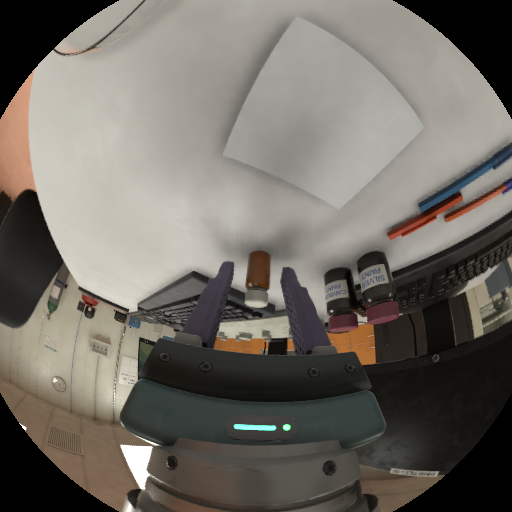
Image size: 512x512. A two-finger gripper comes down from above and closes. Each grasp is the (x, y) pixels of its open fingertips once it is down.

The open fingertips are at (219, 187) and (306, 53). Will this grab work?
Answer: No

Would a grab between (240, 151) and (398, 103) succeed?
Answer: No

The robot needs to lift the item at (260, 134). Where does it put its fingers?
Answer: [[271, 178], [386, 71]]

